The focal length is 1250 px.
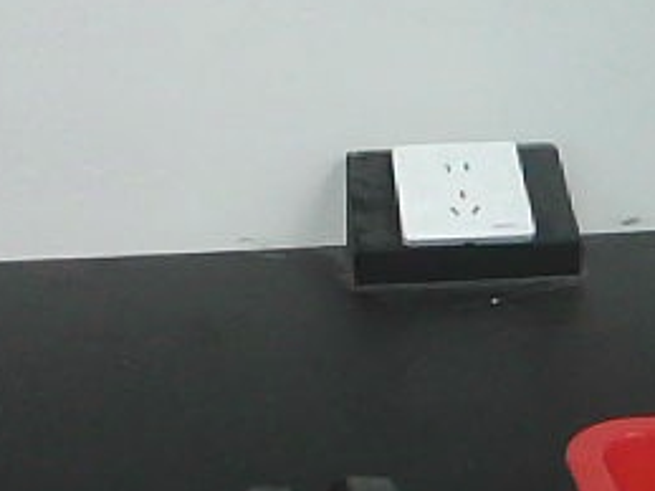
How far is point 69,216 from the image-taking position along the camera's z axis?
34.26 inches

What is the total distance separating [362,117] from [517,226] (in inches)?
5.37

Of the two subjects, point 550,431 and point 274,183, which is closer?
point 550,431

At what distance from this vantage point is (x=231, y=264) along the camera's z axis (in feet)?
2.787

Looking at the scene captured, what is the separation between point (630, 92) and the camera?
865mm

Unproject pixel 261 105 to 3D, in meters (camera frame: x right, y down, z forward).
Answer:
(-0.044, -0.096, 0.855)

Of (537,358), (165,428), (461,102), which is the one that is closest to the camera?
(165,428)

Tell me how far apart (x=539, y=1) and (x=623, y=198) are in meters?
0.153

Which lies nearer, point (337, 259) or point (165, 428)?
point (165, 428)

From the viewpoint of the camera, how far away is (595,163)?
87.9 cm

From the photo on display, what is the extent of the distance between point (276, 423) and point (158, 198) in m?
0.302

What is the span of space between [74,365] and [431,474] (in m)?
0.234

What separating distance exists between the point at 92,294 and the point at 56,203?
9.6cm

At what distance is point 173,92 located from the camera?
849mm

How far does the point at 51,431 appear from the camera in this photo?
0.611 metres

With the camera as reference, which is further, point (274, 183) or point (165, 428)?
point (274, 183)

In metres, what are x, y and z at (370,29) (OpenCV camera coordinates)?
(0.030, -0.146, 0.843)

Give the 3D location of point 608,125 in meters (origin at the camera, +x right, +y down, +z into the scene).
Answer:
(0.196, -0.084, 0.871)

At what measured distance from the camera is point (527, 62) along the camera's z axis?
2.807ft

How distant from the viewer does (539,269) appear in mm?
800

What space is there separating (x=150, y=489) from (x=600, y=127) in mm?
460

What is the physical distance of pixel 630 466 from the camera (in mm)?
511

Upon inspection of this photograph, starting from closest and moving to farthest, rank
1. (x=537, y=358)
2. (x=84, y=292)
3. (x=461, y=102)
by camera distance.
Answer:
(x=537, y=358), (x=84, y=292), (x=461, y=102)
